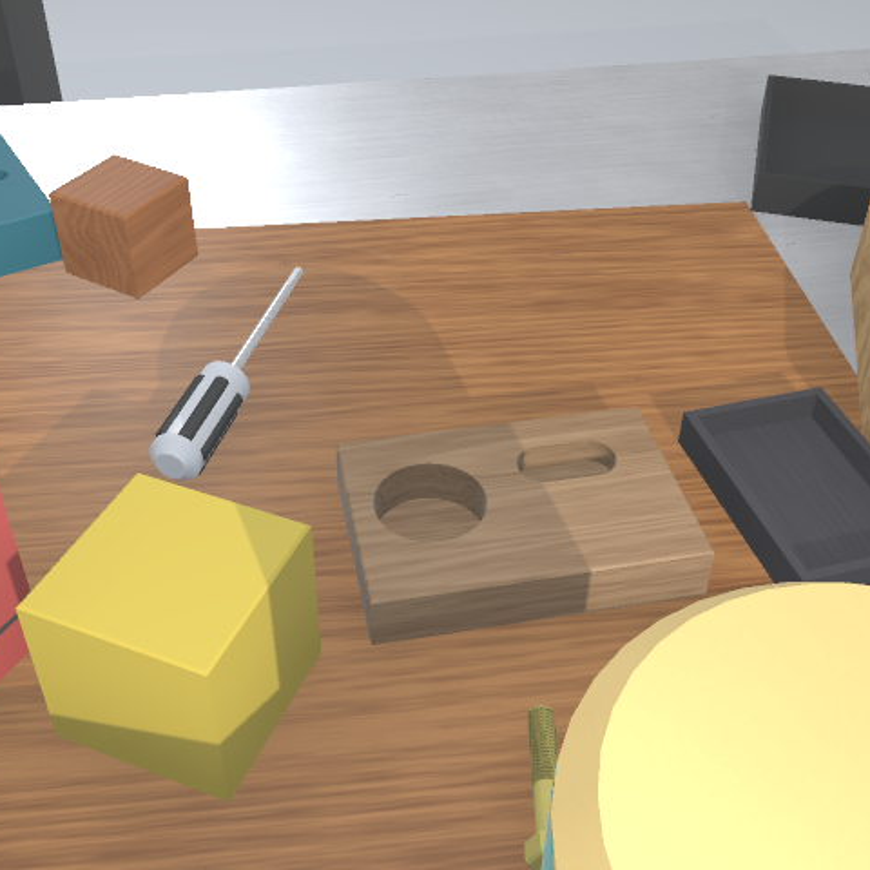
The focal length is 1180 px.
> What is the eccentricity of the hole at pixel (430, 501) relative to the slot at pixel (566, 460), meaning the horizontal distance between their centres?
0.039 m.
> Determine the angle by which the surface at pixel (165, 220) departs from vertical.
0°.
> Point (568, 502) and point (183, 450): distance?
0.101 m.
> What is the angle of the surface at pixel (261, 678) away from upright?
0°.
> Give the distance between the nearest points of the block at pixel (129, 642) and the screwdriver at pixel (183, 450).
0.039 m.
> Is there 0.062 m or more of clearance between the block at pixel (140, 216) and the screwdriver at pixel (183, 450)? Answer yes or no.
No.
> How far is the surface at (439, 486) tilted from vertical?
0°.
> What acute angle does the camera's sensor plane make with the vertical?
40°.
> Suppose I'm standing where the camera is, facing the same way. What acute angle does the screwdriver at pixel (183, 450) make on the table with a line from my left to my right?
75°.
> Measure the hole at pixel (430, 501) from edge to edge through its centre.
0.028 m.
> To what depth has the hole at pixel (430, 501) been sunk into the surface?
0.012 m.
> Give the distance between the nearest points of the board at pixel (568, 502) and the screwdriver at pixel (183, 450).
0.034 m.
